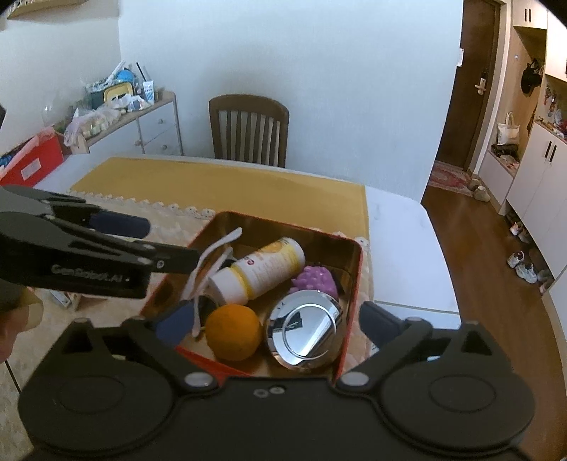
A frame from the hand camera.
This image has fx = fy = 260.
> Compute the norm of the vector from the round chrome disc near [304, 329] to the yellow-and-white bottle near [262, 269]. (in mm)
I get 81 millimetres.
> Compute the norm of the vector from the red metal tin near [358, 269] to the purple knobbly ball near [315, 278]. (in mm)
I get 47 millimetres.
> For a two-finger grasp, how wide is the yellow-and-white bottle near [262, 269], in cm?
Around 4.5 centimetres across.
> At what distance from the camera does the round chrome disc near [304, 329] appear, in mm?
225 millimetres.
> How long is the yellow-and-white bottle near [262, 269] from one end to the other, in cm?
11.3 centimetres end to end.
